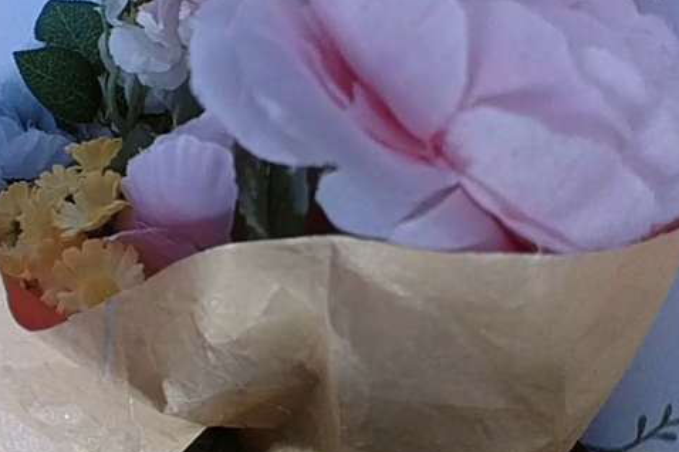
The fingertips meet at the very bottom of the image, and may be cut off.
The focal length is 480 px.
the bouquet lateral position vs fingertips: Left by 0.7 cm.
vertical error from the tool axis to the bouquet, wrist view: Up by 6.4 cm.
